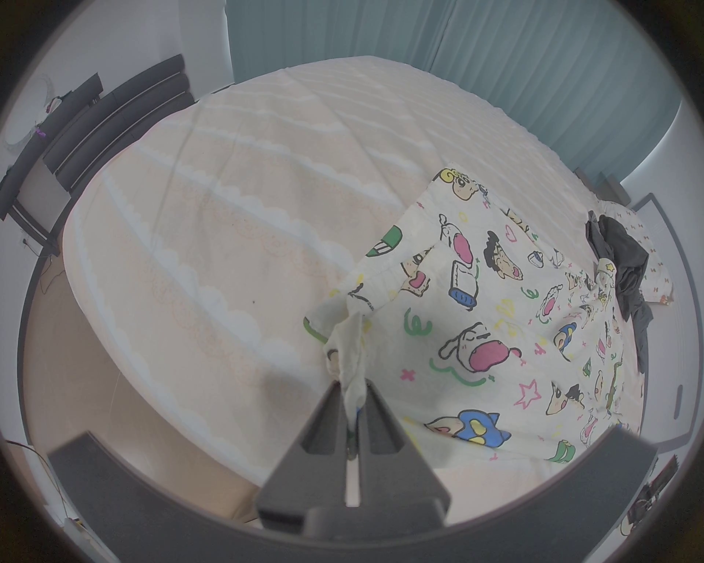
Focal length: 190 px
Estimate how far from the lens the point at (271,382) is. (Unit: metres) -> 0.095
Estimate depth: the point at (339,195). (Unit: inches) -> 6.1
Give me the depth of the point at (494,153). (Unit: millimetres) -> 281
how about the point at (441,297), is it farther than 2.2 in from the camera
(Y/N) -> Y
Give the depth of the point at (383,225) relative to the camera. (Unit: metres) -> 0.149
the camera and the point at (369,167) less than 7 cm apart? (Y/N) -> N
